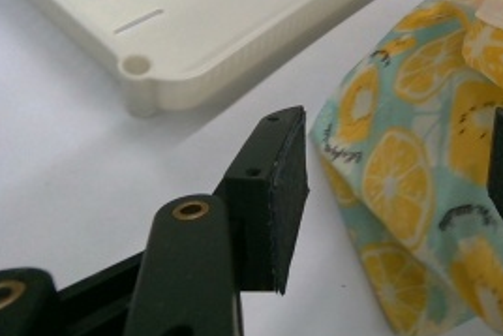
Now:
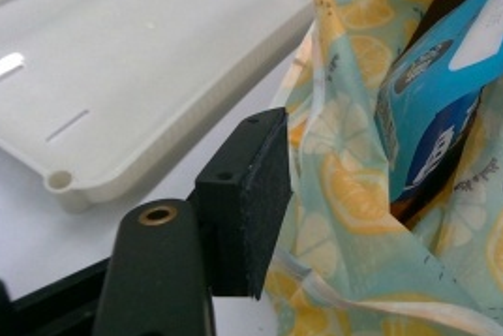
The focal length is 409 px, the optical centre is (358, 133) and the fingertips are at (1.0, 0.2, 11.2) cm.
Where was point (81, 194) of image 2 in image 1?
[155, 91]
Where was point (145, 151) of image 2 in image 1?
[234, 55]
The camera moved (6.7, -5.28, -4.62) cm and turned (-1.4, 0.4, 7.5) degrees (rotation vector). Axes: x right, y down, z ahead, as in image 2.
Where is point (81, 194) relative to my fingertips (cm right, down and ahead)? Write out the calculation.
Match in image 1: (155, 91)
Lens distortion: small
Corrected for the turn = (155, 91) rotated by (1.4, -0.4, -7.5) degrees = (147, 108)
Disparity in y = 108 - 194 = -86 px
Pixels from centre = 108 - 133 = -25 px
Depth = (focal length · move down - pixels from centre · move ahead) / disparity = (409 · (-5.28) - (-25) · (-4.62)) / (-86) = (-2159.52 - 115.5) / (-86) = -2275.02 / (-86) = 26.5 cm
Right of the camera ≈ -18.2 cm
Down from the camera ≈ 4.0 cm
From the fingertips = (right, down, depth) - fingertips = (-18.2, 4.0, 26.5) - (1.0, 0.2, 11.2) = (-19.2, 3.8, 15.3) cm
Between the fingers? no
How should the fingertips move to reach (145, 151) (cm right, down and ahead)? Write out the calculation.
Match in image 1: (234, 55)
Lens distortion: small
Corrected for the turn = (234, 55) rotated by (1.4, -0.4, -7.5) degrees = (220, 62)
Disparity in y = 62 - 151 = -89 px
Pixels from centre = 62 - 133 = -71 px
Depth = (focal length · move down - pixels from centre · move ahead) / disparity = (409 · (-5.28) - (-71) · (-4.62)) / (-89) = (-2159.52 - 328.02) / (-89) = -2487.54 / (-89) = 27.9 cm
Right of the camera = (x - centre x) · depth / focal length = (145 - 358) · 27.9 / 409 = -14.5 cm
Down from the camera = (y - centre y) · depth / focal length = (151 - 133) · 27.9 / 409 = 1.2 cm
From the fingertips = (right, down, depth) - fingertips = (-14.5, 1.2, 27.9) - (1.0, 0.2, 11.2) = (-15.5, 1.0, 16.7) cm
Between the fingers? no
